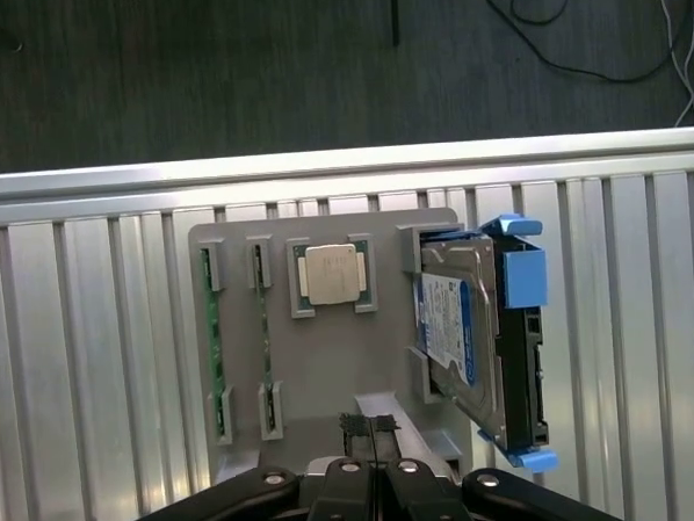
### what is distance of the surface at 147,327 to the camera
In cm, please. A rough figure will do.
35

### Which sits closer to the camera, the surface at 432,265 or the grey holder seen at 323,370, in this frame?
surface at 432,265

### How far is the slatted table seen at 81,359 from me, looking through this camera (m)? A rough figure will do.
0.34

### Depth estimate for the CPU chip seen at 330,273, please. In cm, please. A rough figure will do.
34

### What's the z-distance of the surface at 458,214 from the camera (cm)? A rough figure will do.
37

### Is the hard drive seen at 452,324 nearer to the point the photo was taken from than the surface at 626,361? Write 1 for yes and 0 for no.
1

